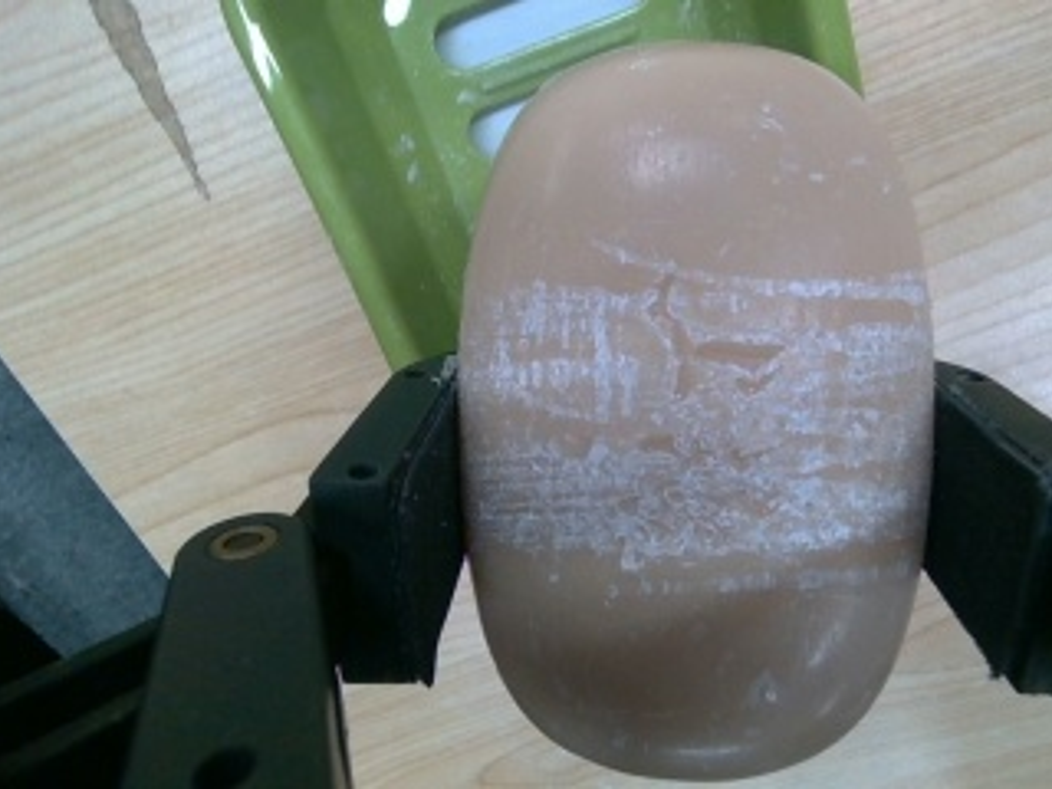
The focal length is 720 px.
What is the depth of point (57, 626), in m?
1.098
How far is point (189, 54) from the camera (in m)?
0.149
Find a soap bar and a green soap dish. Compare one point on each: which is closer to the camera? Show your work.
Soap bar: pixel (695, 353), depth ≈ 6.9 cm
Green soap dish: pixel (396, 80), depth ≈ 13.8 cm
Comparison: 6.9 < 13.8
Closer: soap bar
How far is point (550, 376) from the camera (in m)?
0.071
